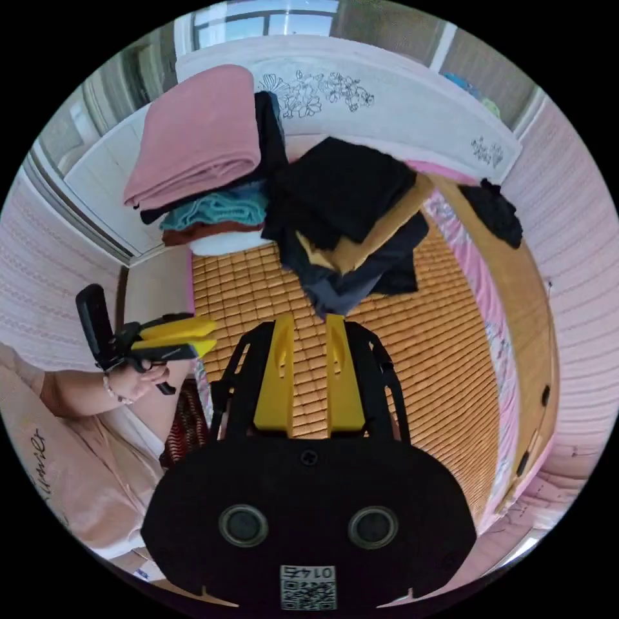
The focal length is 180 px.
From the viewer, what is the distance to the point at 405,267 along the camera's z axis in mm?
449
